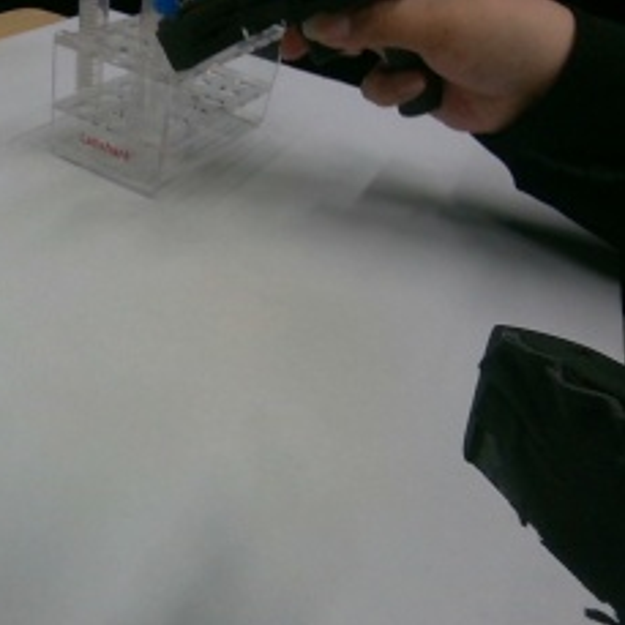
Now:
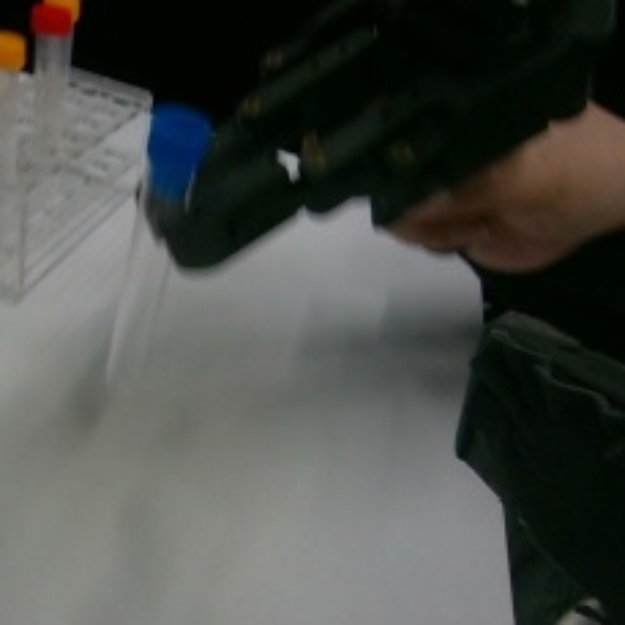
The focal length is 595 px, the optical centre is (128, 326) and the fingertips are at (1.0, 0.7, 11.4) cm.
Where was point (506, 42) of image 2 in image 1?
out of view
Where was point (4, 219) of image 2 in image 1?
[148, 119]
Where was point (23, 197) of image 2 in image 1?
[167, 99]
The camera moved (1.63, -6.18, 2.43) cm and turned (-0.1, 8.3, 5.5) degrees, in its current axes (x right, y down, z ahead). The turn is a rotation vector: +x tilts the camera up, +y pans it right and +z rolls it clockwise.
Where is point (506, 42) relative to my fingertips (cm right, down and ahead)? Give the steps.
Same point in image 1: out of view, so can't triangulate
Depth by eye ≈ 16.1 cm
Right of the camera = (x - centre x) × depth / focal length = (506 - 128) × 16.1 / 595 = 10.2 cm
Down from the camera = (y - centre y) × depth / focal length = (42 - 326) × 16.1 / 595 = -7.7 cm
Offset = (right, down, depth) - fingertips = (10.2, -7.7, 16.1) - (1.0, 0.7, 11.4) = (9.2, -8.4, 4.7) cm
Between the fingers? no
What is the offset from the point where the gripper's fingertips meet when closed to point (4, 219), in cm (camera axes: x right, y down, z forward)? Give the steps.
Same point in image 1: (148, 119)
Lens distortion: small
Without the rotation = (148, 119) rotated by (0.1, -8.3, -5.5) degrees = (41, 119)
Parallax in y = 119 - 219 = -100 px
Pixels from centre = 119 - 326 = -207 px
Depth = (focal length × move down - pixels from centre × move ahead) / parallax = (595 × (-6.18) - (-207) × 2.43) / (-100) = (-3677.1 - (-503.01)) / (-100) = -3174.09 / (-100) = 31.7 cm
Right of the camera = (x - centre x) × depth / focal length = (4 - 128) × 31.7 / 595 = -6.6 cm
Down from the camera = (y - centre y) × depth / focal length = (219 - 326) × 31.7 / 595 = -5.7 cm
Offset = (right, down, depth) - fingertips = (-6.6, -5.7, 31.7) - (1.0, 0.7, 11.4) = (-7.6, -6.4, 20.3) cm
Between the fingers? no
